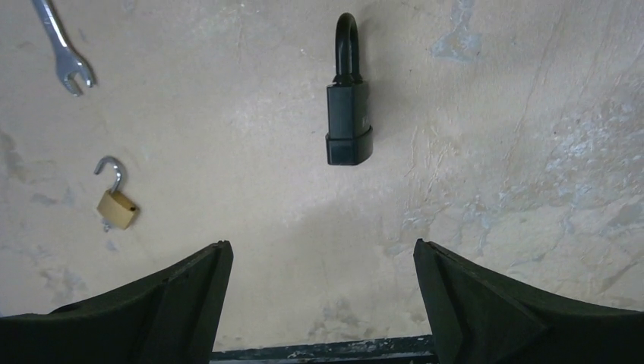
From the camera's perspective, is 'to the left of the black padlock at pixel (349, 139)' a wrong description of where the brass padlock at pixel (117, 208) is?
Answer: No.
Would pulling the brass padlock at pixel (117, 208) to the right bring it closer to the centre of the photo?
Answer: Yes.
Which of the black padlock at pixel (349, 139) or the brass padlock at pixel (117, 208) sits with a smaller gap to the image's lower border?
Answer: The brass padlock.
